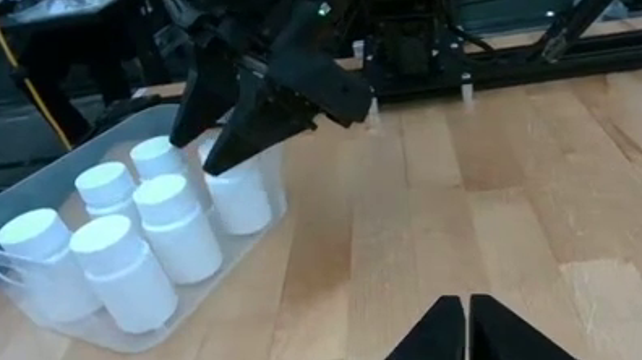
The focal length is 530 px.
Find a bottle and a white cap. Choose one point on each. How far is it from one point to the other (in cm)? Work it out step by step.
Bottle: at (177, 231), depth ≈ 35.4 cm
White cap: at (106, 184), depth ≈ 36.8 cm
Offset in the image plane ≈ 6.6 cm
Depth offset = 36.8 − 35.4 = 1.4 cm
Straight-line distance = √(offset in the image plane² + depth offset²) = √(6.6² + 1.4²) = 6.7 cm
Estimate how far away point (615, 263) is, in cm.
33.8
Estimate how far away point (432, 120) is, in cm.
54.1
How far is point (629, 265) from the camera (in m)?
0.335
